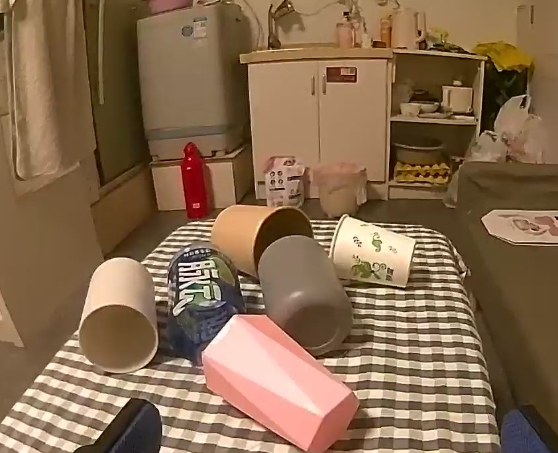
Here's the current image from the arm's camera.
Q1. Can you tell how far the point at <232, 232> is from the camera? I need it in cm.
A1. About 43.5 centimeters from the camera.

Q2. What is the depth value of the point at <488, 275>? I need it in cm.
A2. 83.5 centimeters.

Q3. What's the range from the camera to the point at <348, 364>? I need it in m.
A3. I'd say 0.316 meters.

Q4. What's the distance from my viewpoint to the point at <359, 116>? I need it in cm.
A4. Looks like 198.6 centimeters.

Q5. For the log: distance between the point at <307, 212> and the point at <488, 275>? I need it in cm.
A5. About 126.9 centimeters, straight-line.

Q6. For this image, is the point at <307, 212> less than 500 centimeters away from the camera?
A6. Yes

